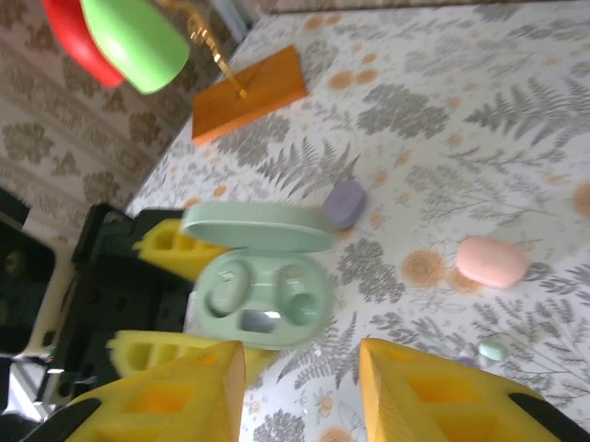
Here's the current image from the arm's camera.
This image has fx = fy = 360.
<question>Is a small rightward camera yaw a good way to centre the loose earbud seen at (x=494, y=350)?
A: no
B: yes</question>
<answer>B</answer>
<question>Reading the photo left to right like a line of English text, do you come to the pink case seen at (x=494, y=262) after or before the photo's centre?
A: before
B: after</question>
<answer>B</answer>
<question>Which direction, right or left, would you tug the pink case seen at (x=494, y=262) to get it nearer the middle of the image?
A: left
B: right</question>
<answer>A</answer>
